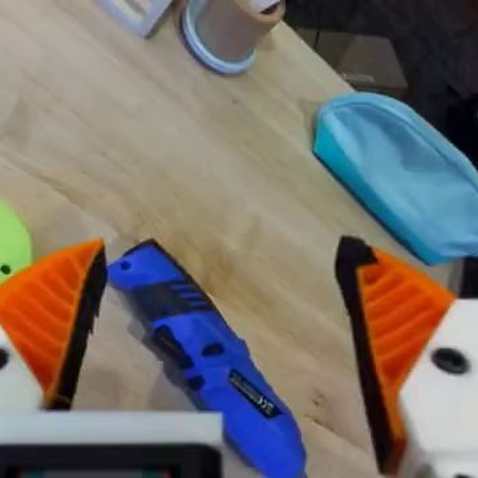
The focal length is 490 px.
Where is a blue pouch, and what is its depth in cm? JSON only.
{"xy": [393, 159], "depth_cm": 47.5}
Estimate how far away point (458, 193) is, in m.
0.476
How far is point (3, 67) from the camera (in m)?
0.340
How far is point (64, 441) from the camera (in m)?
0.097
